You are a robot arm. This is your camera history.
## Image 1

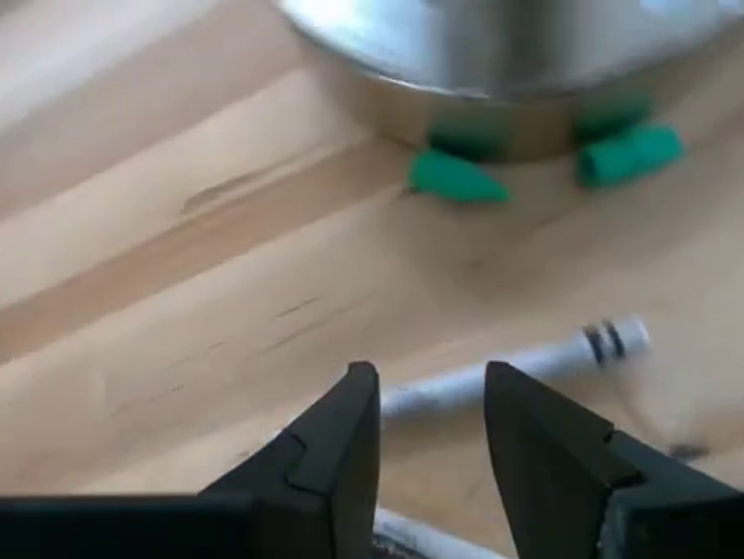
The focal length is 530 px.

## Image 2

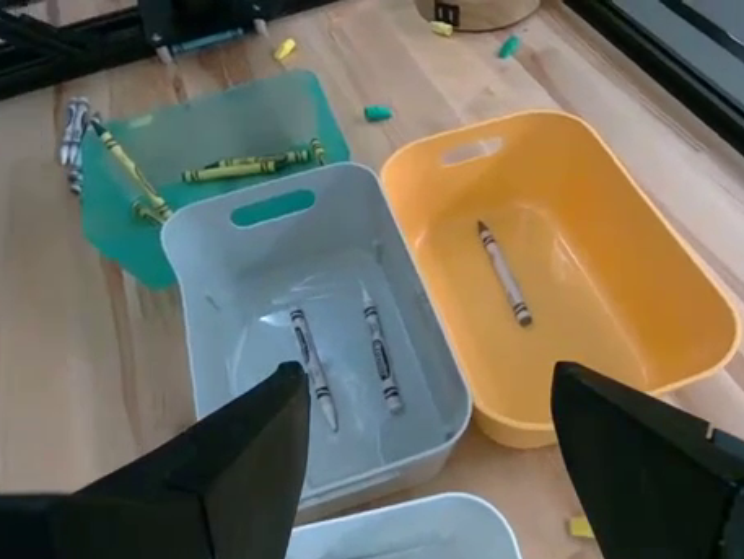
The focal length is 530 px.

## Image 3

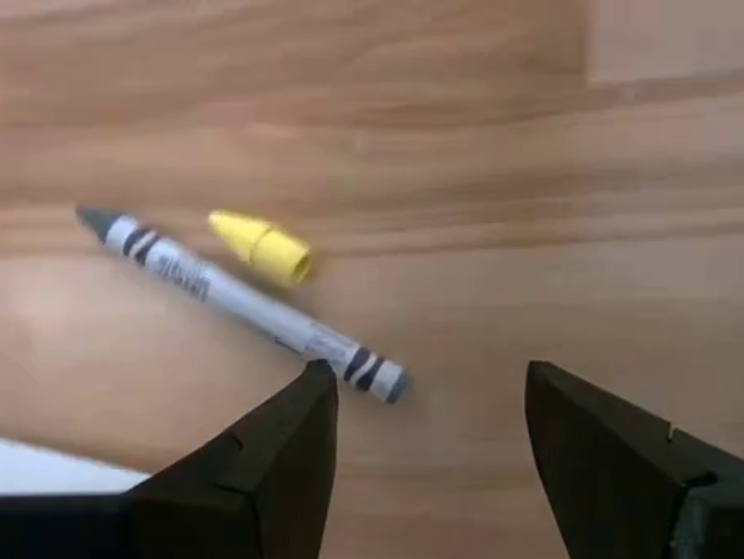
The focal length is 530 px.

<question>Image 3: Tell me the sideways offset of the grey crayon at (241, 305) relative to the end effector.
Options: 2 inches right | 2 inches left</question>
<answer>2 inches left</answer>
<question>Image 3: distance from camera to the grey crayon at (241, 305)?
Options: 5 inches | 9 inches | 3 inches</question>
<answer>5 inches</answer>
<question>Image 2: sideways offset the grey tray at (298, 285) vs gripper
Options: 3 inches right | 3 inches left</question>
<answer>3 inches left</answer>
